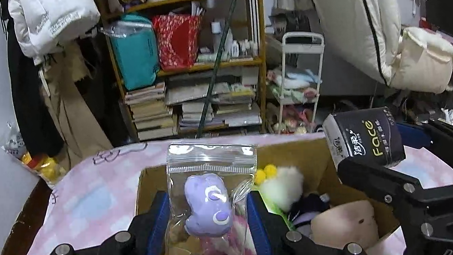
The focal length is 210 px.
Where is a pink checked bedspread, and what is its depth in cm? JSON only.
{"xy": [92, 204], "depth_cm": 32.7}
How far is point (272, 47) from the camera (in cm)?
90.5
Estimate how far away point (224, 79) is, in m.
1.02
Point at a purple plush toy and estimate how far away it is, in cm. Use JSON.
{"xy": [206, 193], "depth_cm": 12.3}
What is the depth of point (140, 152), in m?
0.44
